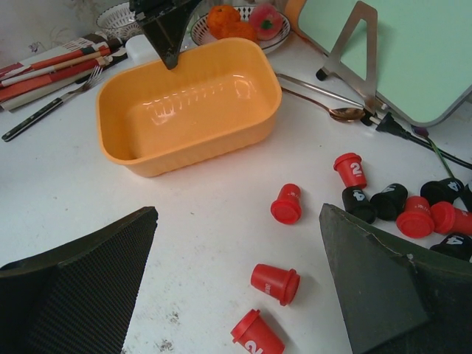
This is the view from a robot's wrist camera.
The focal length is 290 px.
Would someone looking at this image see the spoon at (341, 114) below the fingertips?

No

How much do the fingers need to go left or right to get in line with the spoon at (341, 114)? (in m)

Right 0.166 metres

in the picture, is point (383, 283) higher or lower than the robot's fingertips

Lower

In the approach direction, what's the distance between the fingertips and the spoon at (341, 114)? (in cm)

28.0 centimetres

